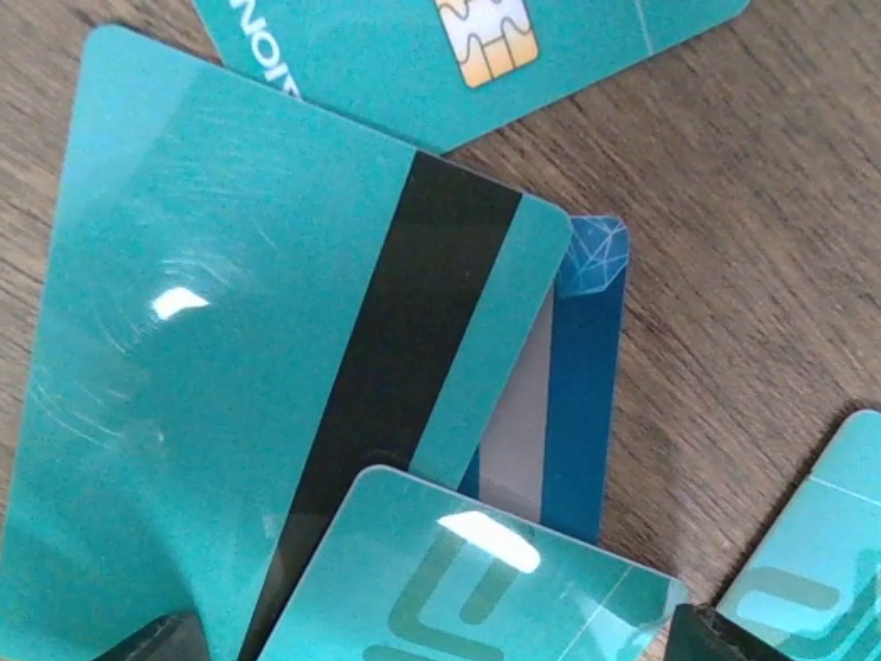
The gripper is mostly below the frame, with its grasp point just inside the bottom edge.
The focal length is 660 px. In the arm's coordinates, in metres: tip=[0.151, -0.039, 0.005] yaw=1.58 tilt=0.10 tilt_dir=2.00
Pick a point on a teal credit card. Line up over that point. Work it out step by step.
Teal credit card: pixel (451, 638)
Going straight down, the gripper lands at: (437, 643)
Gap right in the picture ≈ 0.002 m
Gap up in the picture ≈ 0.000 m
Picture right, in the arm's axes = (cos(yaw), sin(yaw)) = (cos(1.58), sin(1.58)) = (-0.009, 1.000)
Picture up, in the arm's axes = (-sin(yaw), cos(yaw)) = (-1.000, -0.009)
Move = gap right * picture right + gap up * picture up = 0.002 * (-0.009, 1.000) + 0.000 * (-1.000, -0.009) = (0.000, 0.002) m
Goal = tip + move = (0.151, -0.039) + (0.000, 0.002) = (0.151, -0.037) m
Distance to move = sqrt(0.000^2 + 0.002^2) = 0.002 m
Lined up before moving (within 0.02 m)? 0.002 < 0.02, so yes
